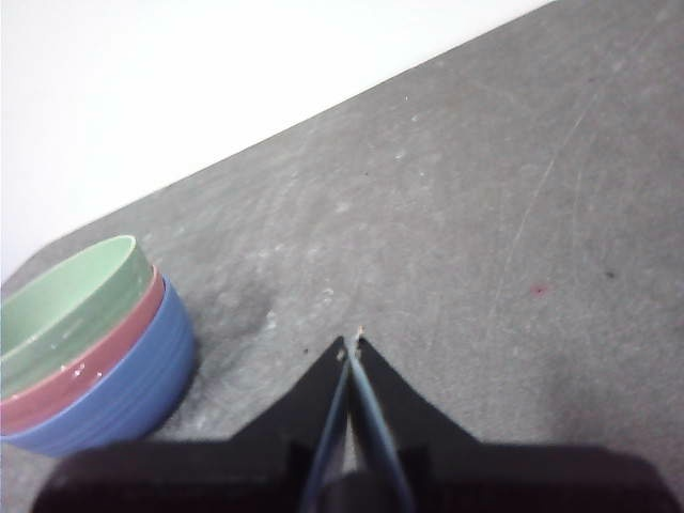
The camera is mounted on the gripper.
Between the point at column 579, row 25 and the red bowl at column 91, row 369, which is further from where the shot was taken? Format: JSON
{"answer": "point at column 579, row 25"}
In this image, is the point at column 37, row 302 over 60 centimetres away from the camera? Format: JSON
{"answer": false}
depth from camera for the point at column 319, row 378
Use centimeters. Format: JSON
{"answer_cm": 10.2}
How far away from the viewer does the point at column 636, row 497 sit in centimeters? Format: JSON
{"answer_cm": 5.3}
What's the length of the vector from the point at column 37, row 302 to the point at column 579, row 25 in centimeters? Format: JSON
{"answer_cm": 60.0}
Guess how far the point at column 263, row 263 is from the lens. Use centimeters. Format: JSON
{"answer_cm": 47.2}
Give me the range from the camera to the point at column 185, row 241. Use centimeters. Format: JSON
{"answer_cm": 62.3}
